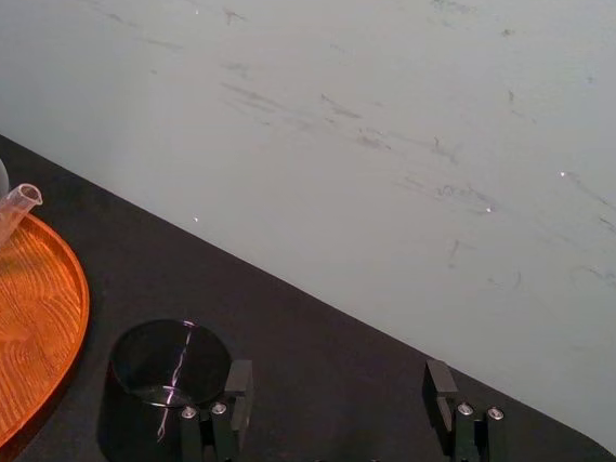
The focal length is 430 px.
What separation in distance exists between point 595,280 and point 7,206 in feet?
1.51

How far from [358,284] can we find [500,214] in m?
0.15

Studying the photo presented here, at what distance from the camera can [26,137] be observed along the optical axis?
519 millimetres

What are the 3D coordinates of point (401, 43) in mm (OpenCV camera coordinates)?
(78, -156, 356)

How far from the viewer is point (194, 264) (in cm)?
42.2

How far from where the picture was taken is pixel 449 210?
0.39 metres

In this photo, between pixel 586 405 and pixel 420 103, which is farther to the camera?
pixel 586 405

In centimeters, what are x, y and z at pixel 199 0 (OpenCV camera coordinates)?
(-9.9, -21.2, 40.0)

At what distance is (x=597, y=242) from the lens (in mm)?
356

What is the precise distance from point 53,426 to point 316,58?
33.3cm

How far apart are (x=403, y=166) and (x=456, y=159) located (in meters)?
0.05

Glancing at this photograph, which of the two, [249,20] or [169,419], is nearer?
[169,419]

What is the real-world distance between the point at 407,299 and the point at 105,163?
0.36m

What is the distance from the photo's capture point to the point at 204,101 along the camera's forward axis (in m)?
0.43

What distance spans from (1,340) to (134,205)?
0.771 feet

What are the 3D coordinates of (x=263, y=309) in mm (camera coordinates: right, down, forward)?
(-41, 73, 395)

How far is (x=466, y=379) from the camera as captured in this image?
1.320ft

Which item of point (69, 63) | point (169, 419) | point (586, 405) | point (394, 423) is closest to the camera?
point (169, 419)

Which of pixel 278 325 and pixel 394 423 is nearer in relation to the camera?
pixel 394 423

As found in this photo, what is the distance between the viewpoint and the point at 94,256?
0.38 metres

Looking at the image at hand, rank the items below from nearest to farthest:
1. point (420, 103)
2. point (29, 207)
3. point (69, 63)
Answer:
point (29, 207) → point (420, 103) → point (69, 63)

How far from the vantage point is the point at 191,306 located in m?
0.36

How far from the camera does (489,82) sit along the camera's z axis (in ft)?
1.13
